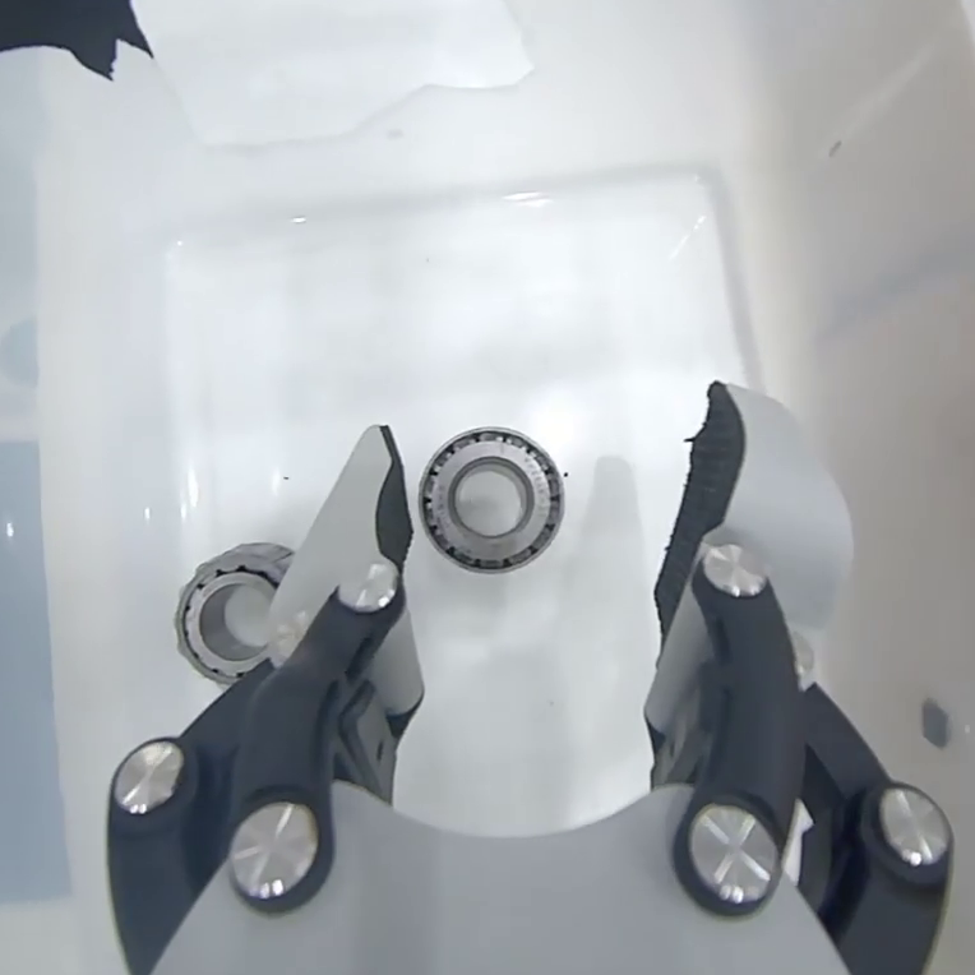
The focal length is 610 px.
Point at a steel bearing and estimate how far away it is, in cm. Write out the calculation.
Location: (494, 500)
Edge pixels: (457, 438), (525, 564)
Size in pixels = √((525 − 457)² + (564 − 438)²) = 143 px
True size ≈ 3.9 cm
Distance from the camera = focal length × true size ÷ size in pixels = 610 × 3.9 ÷ 143 = 16.6 cm
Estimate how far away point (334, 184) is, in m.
0.183
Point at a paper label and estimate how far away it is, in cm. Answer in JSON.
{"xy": [332, 28], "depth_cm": 11.4}
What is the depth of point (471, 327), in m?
0.181
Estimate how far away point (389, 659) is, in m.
0.084
